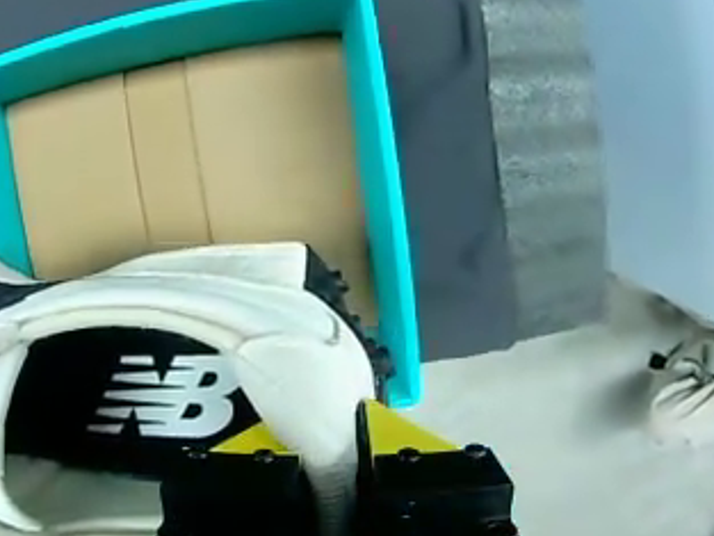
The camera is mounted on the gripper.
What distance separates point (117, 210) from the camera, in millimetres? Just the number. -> 418
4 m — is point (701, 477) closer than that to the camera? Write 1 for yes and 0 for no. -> 1
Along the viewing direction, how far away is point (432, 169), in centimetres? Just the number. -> 44.2
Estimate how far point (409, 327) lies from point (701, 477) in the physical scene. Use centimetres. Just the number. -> 234.5
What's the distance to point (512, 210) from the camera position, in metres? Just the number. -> 0.464
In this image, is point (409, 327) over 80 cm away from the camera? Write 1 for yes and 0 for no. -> 0
